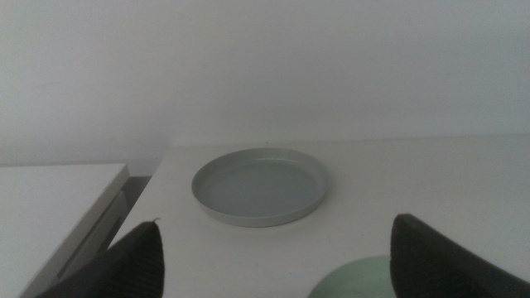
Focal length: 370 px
Along the approach direction, how far must the gripper still advance to reach the pale grey bowl near (260, 185) in centimetres? ~37 cm
If I want the fingers aimed exactly at the mint green bowl near (352, 281), how do I shift them without going forward in centimetres? right 8 cm, then down 18 cm
How far must you still advance to be level with the mint green bowl near (352, 281) in centimetres? ~18 cm
gripper to the pale grey bowl near (260, 185): go left or go right? left
